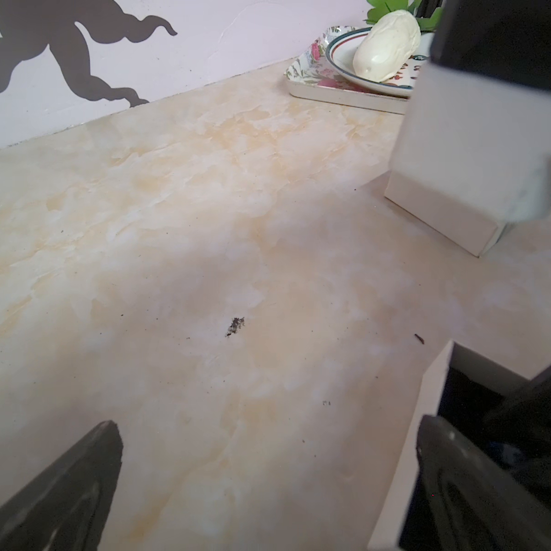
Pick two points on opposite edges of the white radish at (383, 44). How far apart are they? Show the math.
True size ≈ 4.7 cm
Edges: (369, 32), (404, 62)
Size in pixels = √((404 − 369)² + (62 − 32)²) = 46 px
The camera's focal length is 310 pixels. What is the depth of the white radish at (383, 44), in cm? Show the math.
Distance from the camera = focal length × true size ÷ size in pixels = 310 × 4.7 ÷ 46 = 31.7 cm
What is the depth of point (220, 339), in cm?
16.4
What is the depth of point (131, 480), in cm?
12.5
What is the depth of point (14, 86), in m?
0.31
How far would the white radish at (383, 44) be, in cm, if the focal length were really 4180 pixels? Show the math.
Distance from the camera = focal length × true size ÷ size in pixels = 4180 × 4.7 ÷ 46 = 427.1 cm
